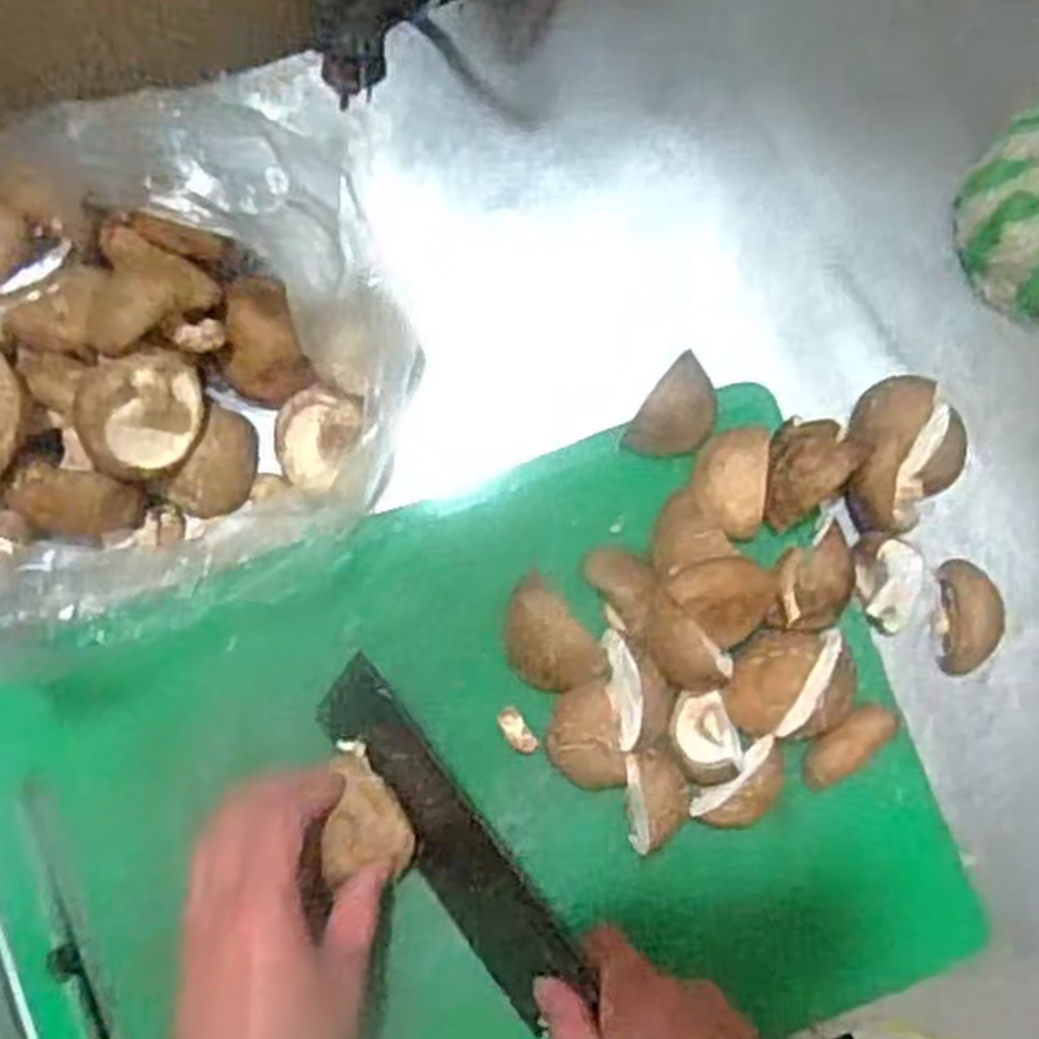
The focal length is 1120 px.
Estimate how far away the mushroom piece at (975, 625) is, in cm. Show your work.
Endpoints: (961, 559), (964, 678)
True span ≈ 6.4 cm
Span in the image = √((964 - 961)² + (678 - 559)²) = 119 px
Depth = focal length · true span / span in the image = 1120 · 6.4 / 119 = 60.2 cm
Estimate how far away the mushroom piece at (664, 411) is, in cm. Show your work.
Endpoints: (697, 358), (631, 450)
True span ≈ 6.0 cm
Span in the image = √((697 - 631)² + (450 - 358)²) = 113 px
Depth = focal length · true span / span in the image = 1120 · 6.0 / 113 = 59.5 cm
